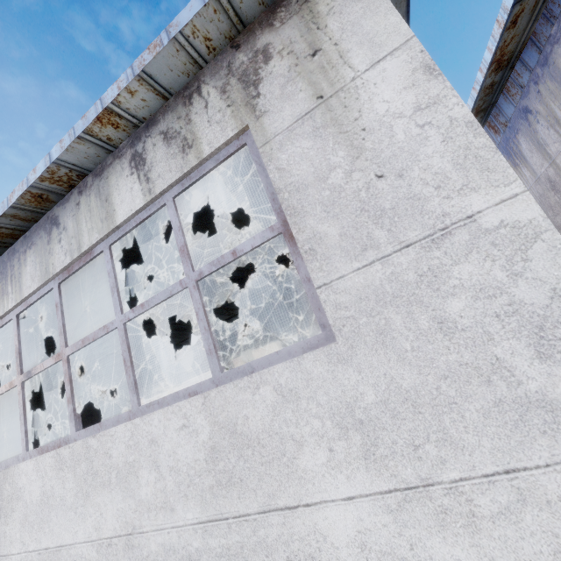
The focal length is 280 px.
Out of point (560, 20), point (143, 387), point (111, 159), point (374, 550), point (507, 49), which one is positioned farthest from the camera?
point (143, 387)

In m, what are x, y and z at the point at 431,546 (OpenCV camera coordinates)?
(0.88, 1.54, 1.62)

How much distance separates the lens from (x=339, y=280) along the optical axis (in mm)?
2047

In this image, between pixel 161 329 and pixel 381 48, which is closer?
pixel 381 48

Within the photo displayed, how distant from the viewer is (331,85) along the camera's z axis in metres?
2.27

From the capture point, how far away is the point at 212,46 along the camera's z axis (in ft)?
9.18

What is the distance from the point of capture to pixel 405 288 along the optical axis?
1.85m

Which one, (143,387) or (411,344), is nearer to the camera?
(411,344)

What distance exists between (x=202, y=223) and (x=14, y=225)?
2991 millimetres

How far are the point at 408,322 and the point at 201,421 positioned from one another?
1.89 m

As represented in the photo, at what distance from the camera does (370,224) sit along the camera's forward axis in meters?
2.00

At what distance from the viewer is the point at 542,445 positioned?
1473 millimetres

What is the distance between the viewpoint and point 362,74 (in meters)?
2.16

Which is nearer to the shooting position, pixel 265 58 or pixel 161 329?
pixel 265 58

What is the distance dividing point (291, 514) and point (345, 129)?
2875 millimetres

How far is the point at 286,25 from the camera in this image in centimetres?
254

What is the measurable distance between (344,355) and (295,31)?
2.80 metres

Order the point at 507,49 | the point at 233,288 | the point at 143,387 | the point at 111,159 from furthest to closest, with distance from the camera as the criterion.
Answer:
1. the point at 143,387
2. the point at 233,288
3. the point at 507,49
4. the point at 111,159

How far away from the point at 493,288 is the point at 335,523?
1.81 metres

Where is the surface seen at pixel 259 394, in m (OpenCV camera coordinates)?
(-0.17, 0.90, 2.22)

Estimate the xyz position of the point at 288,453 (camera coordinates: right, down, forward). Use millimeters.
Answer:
(61, 1269, 2057)

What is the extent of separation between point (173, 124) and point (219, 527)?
12.5 ft

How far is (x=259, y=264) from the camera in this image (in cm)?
1070
